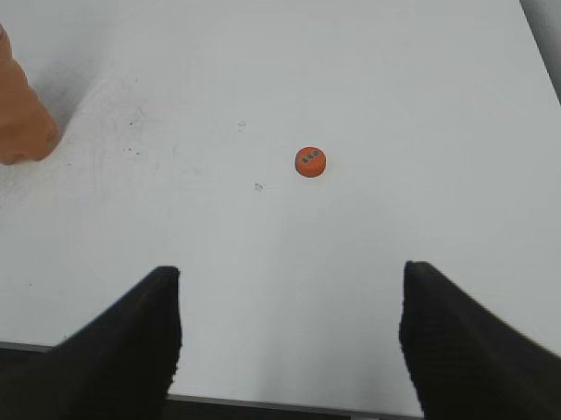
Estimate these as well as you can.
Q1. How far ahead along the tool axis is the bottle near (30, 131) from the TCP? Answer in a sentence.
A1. The approach-axis offset between the TCP and the bottle near (30, 131) is 11.9in.

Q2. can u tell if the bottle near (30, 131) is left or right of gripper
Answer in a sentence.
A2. With respect to the fingers, the bottle near (30, 131) is located on the left.

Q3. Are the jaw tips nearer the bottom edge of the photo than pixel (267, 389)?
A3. No.

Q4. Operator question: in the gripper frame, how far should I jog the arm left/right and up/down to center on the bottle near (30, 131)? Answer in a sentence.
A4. The sideways and vertical offset from the gripper's axis to the bottle near (30, 131) is 9.0in to the left and 1.4in down.

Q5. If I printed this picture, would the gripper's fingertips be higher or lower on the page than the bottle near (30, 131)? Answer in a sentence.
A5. In the picture, the gripper's fingertips appear lower than the bottle near (30, 131).

